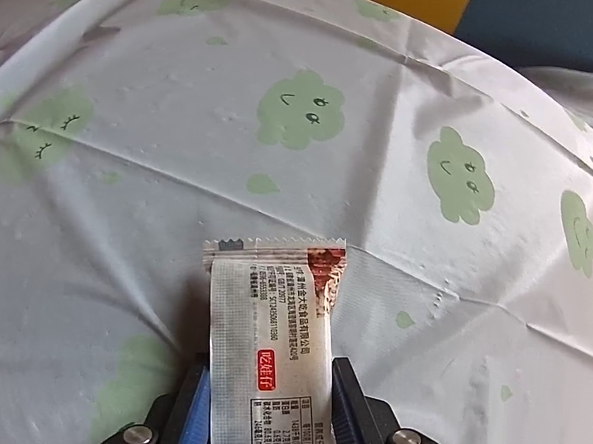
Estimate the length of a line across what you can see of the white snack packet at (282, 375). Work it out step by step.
Real span ≈ 3.6 cm
Endpoints: (211, 376), (331, 375)
Apparent span = √((331 − 211)² + (376 − 375)²) = 120 px
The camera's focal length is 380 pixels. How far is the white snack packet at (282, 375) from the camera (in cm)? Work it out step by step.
Depth = focal length × real span ÷ apparent span = 380 × 3.6 ÷ 120 = 11.4 cm
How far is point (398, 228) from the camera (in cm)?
15.8
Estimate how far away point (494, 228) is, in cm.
16.8
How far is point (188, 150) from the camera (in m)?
0.159
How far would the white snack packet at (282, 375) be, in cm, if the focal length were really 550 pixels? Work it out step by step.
Depth = focal length × real span ÷ apparent span = 550 × 3.6 ÷ 120 = 16.5 cm
